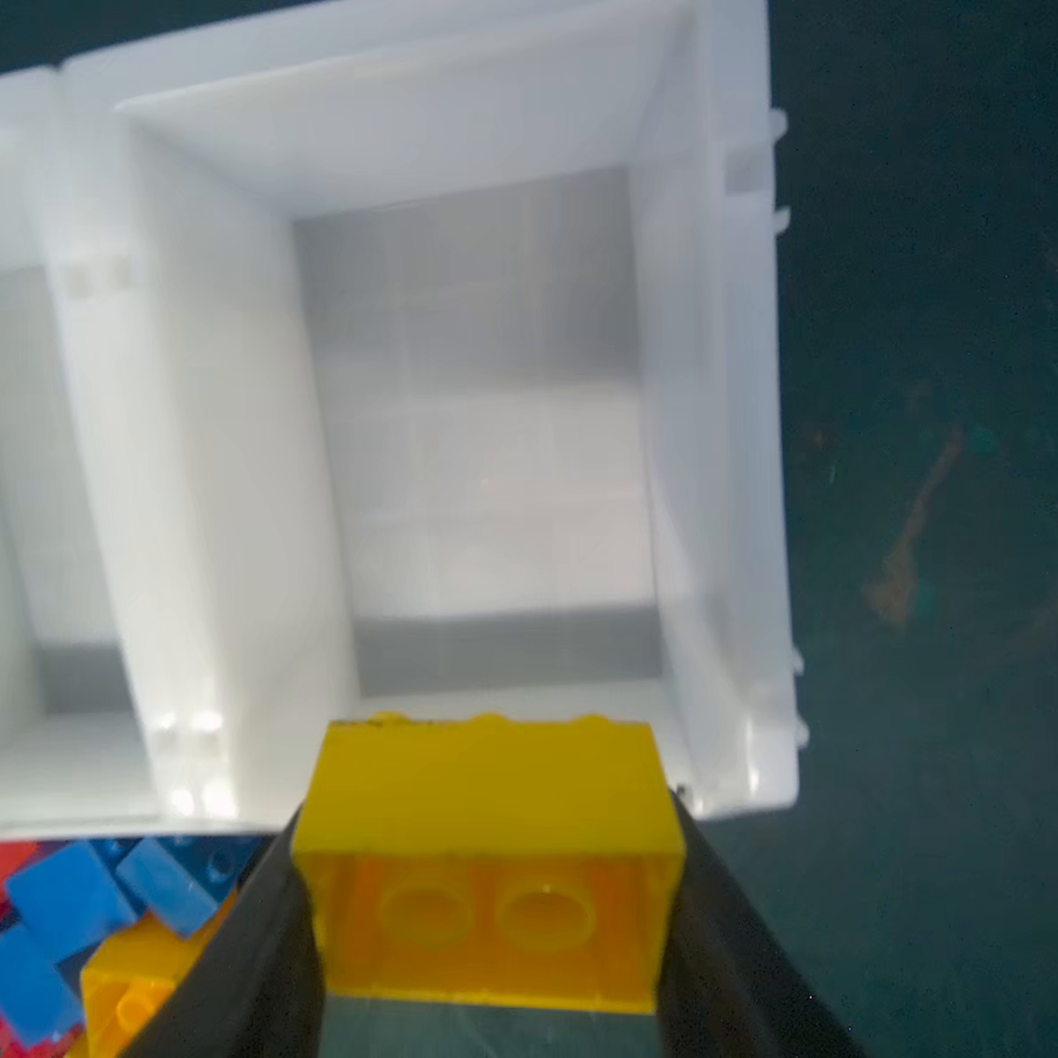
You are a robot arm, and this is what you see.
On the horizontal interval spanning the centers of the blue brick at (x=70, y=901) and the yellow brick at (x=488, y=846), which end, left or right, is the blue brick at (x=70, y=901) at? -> left
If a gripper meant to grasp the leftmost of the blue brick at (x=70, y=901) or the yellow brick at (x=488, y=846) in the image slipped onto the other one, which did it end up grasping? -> the yellow brick
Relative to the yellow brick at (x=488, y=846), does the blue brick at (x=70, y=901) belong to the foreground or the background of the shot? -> the background
